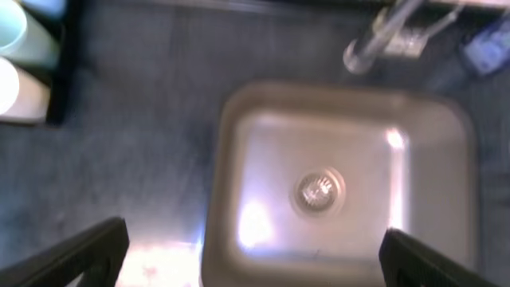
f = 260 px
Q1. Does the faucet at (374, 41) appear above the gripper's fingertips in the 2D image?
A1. yes

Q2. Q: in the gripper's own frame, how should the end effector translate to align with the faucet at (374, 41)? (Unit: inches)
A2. 6.7 to the right, 1.2 up

